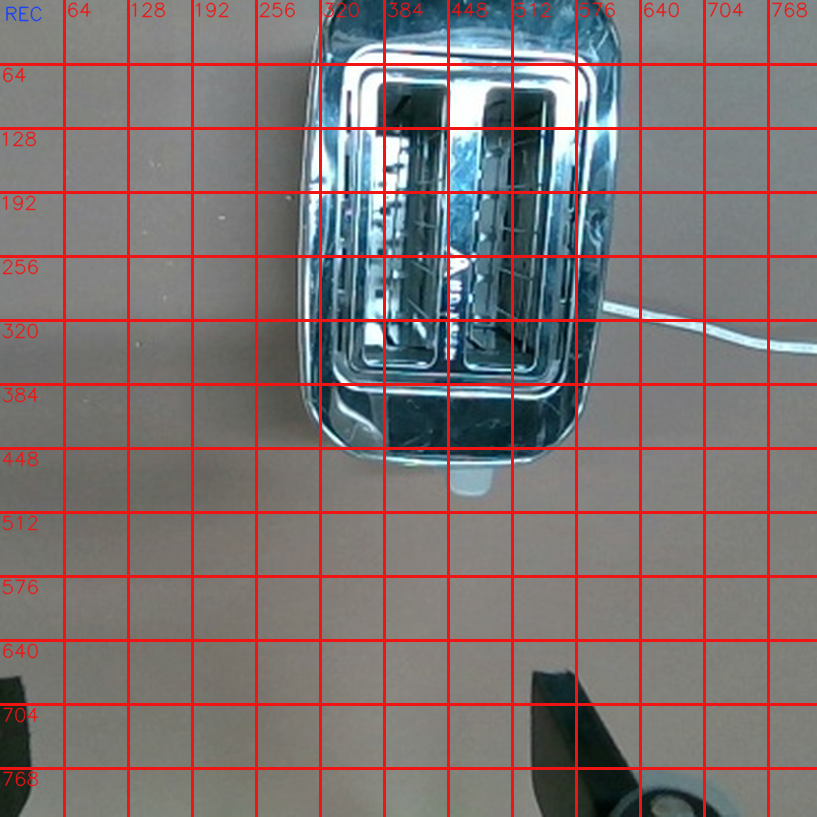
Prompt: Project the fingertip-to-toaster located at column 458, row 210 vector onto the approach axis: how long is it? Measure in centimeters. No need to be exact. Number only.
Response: 27

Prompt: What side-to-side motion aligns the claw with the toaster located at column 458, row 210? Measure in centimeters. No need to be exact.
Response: 7 to the right

